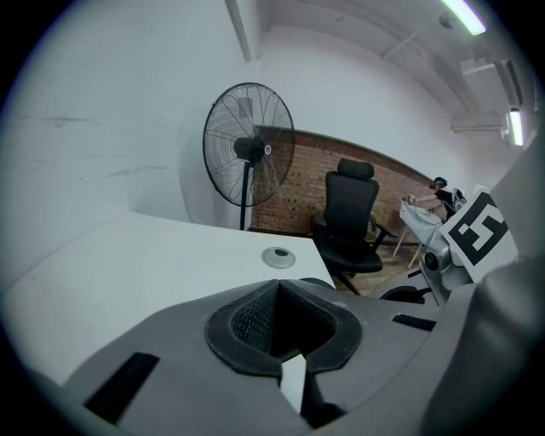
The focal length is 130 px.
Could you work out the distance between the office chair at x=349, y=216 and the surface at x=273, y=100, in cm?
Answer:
111.5 cm
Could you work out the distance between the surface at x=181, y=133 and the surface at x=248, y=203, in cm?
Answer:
62.0 cm
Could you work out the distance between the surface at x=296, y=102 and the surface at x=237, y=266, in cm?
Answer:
169.3 cm
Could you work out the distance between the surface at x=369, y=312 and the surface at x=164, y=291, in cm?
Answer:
21.9 cm
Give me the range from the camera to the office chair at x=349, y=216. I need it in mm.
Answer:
1089 mm
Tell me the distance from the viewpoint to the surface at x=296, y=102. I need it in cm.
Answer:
114.3 cm
